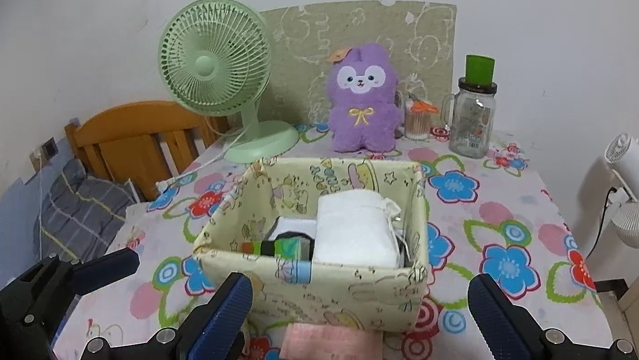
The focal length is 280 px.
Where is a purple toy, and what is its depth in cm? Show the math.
Pixel: (365, 116)
Endpoints: (329, 100), (394, 97)
Apparent span = √((394 - 329)² + (100 - 97)²) = 65 px
Real span ≈ 12.5 cm
Distance from the camera = focal length · real span / apparent span = 280 · 12.5 / 65 = 53.8 cm
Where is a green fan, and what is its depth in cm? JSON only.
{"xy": [215, 46], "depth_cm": 34.9}
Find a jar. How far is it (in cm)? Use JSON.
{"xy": [470, 120], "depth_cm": 46.0}
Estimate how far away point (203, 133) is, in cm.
66.1
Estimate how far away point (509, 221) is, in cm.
35.9
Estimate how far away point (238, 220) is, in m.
0.276
